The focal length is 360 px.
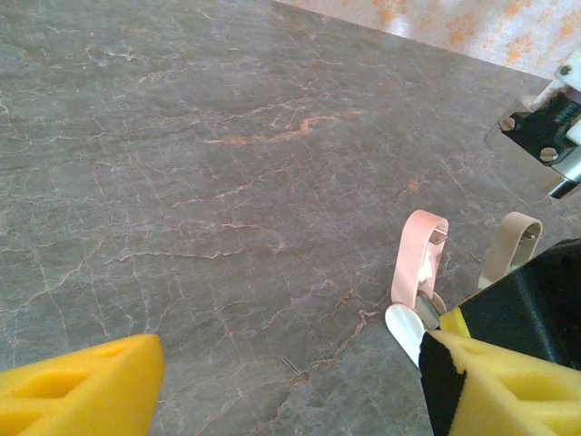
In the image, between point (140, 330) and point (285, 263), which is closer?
point (140, 330)

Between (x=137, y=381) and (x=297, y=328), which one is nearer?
(x=137, y=381)

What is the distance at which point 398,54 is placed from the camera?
1.716 feet

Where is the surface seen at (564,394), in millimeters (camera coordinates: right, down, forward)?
(49, 31, 63)

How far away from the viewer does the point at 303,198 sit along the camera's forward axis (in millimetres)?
268

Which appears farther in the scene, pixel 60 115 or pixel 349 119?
pixel 349 119

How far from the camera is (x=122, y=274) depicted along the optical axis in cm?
18.7

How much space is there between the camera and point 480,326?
15.5cm

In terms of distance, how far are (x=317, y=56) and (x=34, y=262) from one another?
14.55 inches

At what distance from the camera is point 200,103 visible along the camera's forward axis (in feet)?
0.978

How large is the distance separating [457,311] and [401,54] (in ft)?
1.539

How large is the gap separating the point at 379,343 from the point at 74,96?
0.268 meters

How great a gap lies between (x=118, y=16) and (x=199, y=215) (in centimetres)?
24.5

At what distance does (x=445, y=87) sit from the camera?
1.648 ft

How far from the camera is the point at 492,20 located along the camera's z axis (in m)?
0.593

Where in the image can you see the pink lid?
(418, 259)

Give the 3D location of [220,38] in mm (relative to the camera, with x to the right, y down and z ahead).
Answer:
(-70, -191, 377)

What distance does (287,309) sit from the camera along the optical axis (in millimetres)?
206
